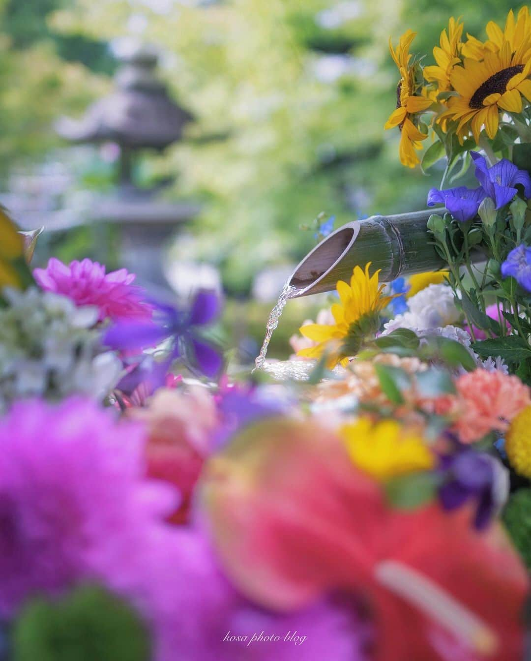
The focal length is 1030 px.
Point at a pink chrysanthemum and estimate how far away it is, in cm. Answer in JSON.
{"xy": [95, 289], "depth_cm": 81.5}
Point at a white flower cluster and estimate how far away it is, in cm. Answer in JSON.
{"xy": [438, 321], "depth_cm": 99.3}
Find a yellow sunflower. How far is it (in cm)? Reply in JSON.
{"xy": [407, 102], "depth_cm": 97.4}
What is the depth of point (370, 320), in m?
0.913
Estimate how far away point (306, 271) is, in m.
0.943
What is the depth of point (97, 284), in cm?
82.0
